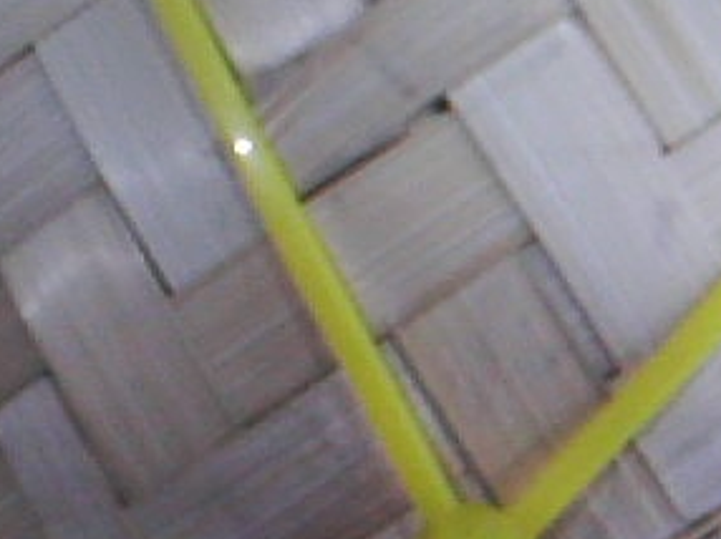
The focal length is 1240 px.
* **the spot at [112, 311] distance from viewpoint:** 13.4 centimetres
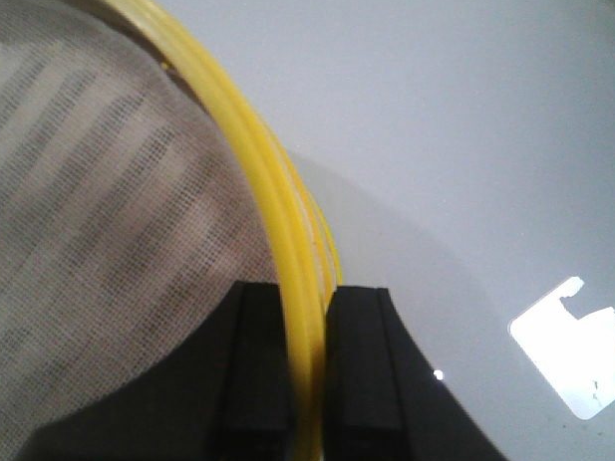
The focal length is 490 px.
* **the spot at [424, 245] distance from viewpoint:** 23.3 centimetres
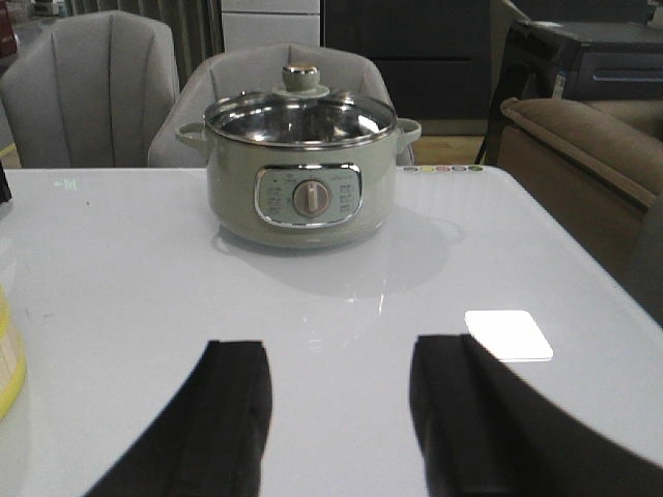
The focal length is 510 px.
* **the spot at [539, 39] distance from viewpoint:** 192.0 centimetres
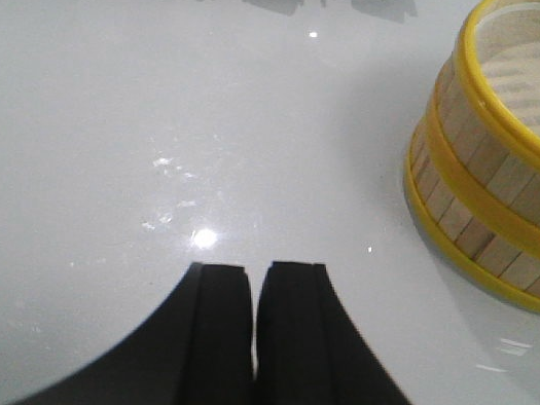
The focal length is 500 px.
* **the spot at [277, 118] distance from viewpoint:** 44.9 centimetres
